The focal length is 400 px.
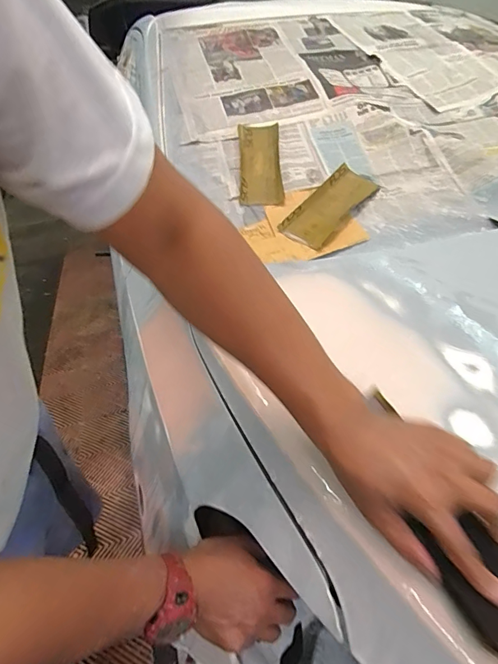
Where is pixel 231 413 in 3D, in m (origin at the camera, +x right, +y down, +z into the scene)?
(-0.022, 0.104, 0.514)

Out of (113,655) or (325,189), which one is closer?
(325,189)

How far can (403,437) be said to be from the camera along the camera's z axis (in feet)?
1.15

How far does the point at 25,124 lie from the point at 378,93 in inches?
37.63

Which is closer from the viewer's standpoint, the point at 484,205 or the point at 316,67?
the point at 484,205

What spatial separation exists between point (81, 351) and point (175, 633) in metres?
1.90

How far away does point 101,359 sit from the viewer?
2069mm

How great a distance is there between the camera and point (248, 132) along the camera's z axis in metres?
0.88

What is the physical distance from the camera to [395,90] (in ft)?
3.15

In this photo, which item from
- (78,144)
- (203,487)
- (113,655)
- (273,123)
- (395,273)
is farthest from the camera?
(113,655)

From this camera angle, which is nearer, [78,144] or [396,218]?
[78,144]

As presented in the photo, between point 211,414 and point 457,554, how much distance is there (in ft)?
1.08

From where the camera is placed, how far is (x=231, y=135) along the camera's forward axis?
87.2 centimetres

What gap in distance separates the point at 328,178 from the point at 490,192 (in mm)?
326

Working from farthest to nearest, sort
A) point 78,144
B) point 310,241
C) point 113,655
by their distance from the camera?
point 113,655
point 310,241
point 78,144

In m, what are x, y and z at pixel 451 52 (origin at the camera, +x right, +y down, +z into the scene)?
(0.559, -0.773, 1.095)

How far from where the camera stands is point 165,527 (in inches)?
21.53

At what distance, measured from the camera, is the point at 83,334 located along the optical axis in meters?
2.25

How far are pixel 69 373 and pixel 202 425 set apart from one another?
1.65 m

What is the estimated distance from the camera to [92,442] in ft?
5.41

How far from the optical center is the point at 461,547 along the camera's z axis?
314 mm

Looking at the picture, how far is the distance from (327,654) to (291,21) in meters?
1.44

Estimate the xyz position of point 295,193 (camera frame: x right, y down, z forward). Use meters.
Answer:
(0.093, -0.278, 0.800)
